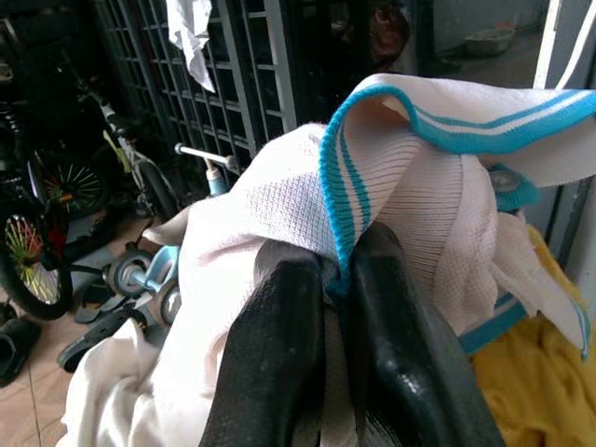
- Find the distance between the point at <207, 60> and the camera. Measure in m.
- 1.252 m.
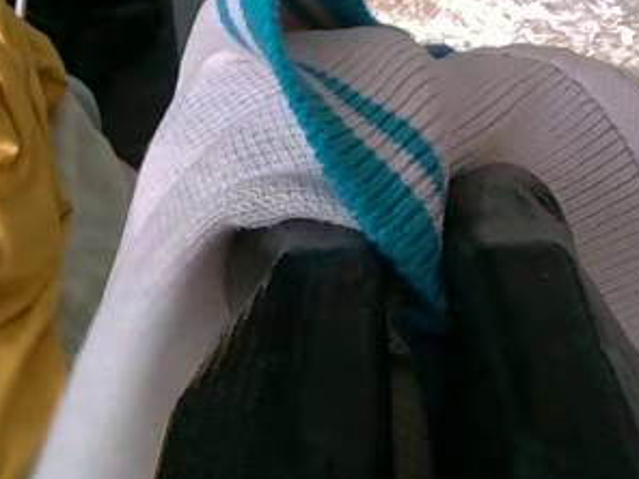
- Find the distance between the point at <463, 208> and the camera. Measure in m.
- 0.081 m.
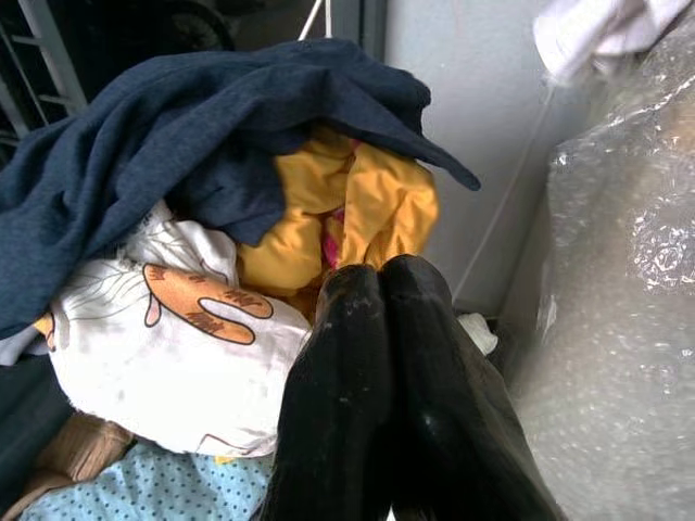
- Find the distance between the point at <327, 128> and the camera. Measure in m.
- 0.270 m.
